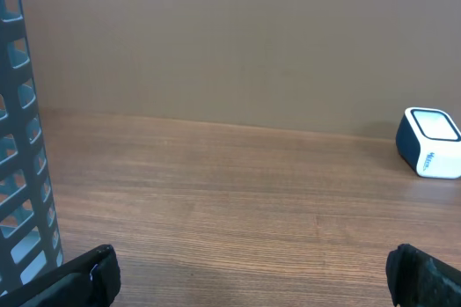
Measured from the fingertips in the gripper frame, the basket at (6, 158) lies 0.14 metres left, 0.00 metres up and 0.08 metres forward.
